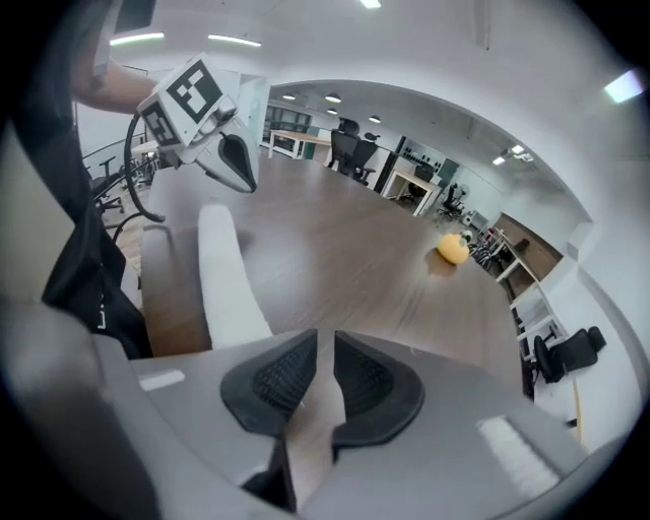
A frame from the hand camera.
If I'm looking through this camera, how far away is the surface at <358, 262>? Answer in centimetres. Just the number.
27.3
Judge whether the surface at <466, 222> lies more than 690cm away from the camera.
no
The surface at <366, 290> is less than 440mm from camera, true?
yes
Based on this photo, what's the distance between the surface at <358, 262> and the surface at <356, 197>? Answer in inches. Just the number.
13.8
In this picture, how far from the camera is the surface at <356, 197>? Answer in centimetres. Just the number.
53.5
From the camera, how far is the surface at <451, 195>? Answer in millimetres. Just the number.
4070
